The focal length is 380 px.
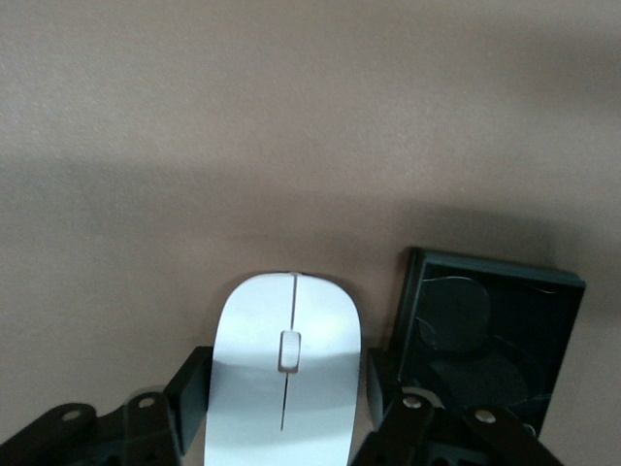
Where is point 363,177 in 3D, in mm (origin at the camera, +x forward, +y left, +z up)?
(150, -20, 24)

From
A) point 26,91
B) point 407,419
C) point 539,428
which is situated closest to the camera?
point 407,419

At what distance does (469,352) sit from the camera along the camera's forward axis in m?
0.148

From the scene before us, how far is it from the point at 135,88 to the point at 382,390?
139 millimetres

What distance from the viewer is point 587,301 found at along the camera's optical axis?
0.168 metres

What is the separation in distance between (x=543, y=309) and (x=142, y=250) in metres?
0.161

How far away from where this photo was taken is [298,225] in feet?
0.494

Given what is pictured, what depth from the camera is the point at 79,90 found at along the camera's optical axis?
0.136 metres

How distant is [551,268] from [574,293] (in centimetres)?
1.7

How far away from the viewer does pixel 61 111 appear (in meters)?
0.136

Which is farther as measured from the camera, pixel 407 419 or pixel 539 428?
pixel 539 428

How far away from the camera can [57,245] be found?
143 mm

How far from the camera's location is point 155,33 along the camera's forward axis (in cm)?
13.5

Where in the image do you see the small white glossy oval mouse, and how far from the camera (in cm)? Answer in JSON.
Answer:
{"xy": [283, 373], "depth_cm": 14.3}

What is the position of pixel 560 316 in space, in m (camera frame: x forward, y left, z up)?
(0.150, -0.099, -0.032)

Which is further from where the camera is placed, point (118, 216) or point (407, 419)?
point (118, 216)

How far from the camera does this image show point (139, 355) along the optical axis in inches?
6.03

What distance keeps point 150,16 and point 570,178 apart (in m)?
0.177
